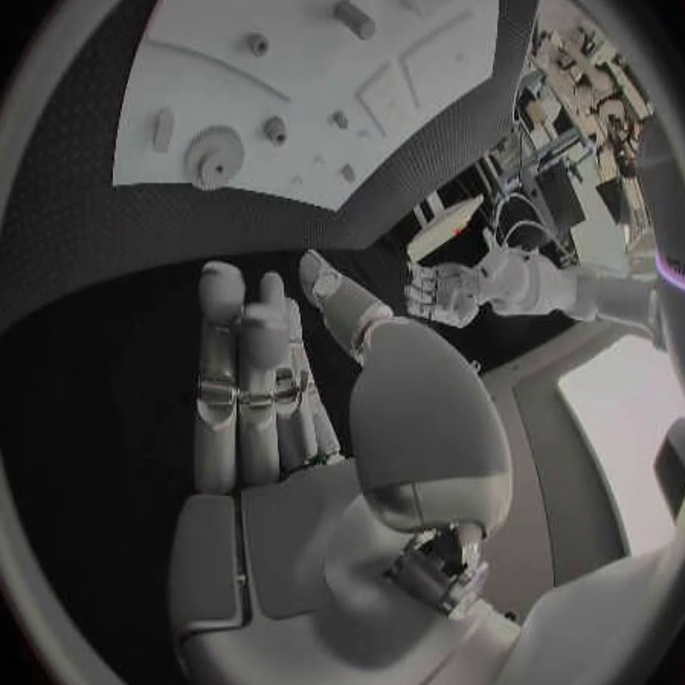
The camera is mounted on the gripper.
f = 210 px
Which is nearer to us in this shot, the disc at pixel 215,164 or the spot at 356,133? The disc at pixel 215,164 is nearer the lens.
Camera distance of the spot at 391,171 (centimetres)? Estimated at 37.9 centimetres.
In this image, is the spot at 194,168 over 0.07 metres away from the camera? yes
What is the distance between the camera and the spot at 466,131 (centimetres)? That's 33.1 centimetres.
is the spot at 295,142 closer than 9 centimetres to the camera no
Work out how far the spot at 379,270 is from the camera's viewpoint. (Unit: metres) Approximately 1.664 metres.
